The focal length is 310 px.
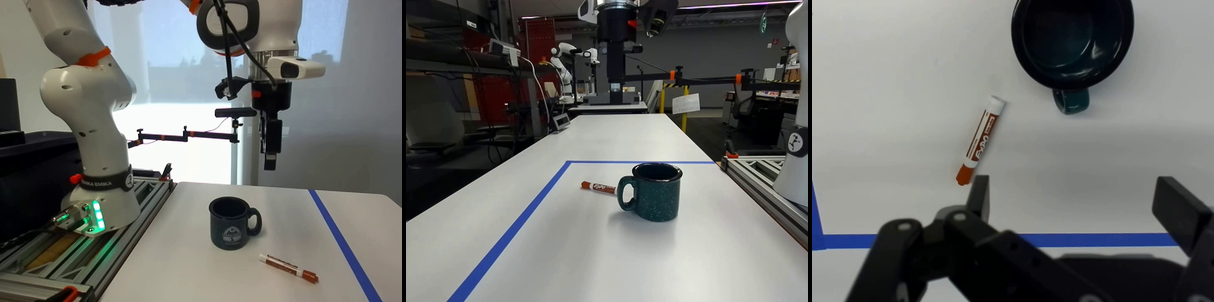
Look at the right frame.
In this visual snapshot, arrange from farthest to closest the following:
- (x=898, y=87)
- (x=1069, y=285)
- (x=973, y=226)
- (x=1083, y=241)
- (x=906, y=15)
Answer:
(x=1083, y=241)
(x=898, y=87)
(x=906, y=15)
(x=973, y=226)
(x=1069, y=285)

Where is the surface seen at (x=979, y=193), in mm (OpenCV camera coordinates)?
(-15, 19, 136)

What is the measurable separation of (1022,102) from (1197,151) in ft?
0.796

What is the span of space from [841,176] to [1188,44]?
0.449m

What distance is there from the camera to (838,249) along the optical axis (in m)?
0.430

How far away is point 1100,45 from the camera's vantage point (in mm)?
301

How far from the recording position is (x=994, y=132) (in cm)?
38.1

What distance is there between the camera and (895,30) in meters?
0.332

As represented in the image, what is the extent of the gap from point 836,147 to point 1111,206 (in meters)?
0.366

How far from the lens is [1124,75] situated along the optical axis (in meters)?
0.364

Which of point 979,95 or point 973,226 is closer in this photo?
point 973,226

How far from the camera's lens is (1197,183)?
0.424 m

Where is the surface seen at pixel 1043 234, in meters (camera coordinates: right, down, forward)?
(0.044, 0.120, 0.441)

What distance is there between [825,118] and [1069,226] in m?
0.343

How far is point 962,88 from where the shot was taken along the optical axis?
1.177 feet

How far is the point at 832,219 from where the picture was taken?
0.412 metres

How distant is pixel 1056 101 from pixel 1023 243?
10.97 inches

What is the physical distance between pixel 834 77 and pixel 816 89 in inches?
0.98

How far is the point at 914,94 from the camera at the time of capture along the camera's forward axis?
35.8cm

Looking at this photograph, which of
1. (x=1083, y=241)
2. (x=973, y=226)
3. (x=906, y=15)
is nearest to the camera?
(x=973, y=226)

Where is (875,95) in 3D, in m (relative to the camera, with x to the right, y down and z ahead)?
(-0.159, -0.064, 0.356)

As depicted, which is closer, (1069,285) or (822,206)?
(1069,285)

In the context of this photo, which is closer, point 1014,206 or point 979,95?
point 979,95
